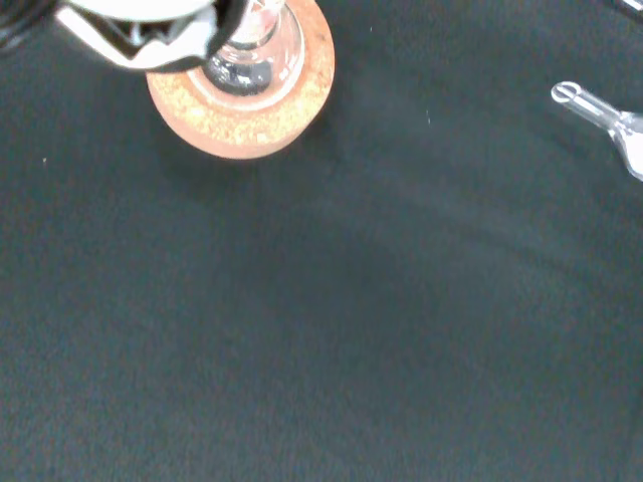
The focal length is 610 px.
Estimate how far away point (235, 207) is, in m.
0.28
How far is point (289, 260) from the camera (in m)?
0.28
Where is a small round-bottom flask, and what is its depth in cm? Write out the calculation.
Position in the image: (242, 105)
Edge pixels: (181, 136), (328, 30)
Span in the image = √((328 - 181)² + (136 - 30)²) = 181 px
Real span ≈ 7.8 cm
Depth = focal length × real span / span in the image = 610 × 7.8 / 181 = 26.3 cm
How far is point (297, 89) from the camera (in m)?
0.26
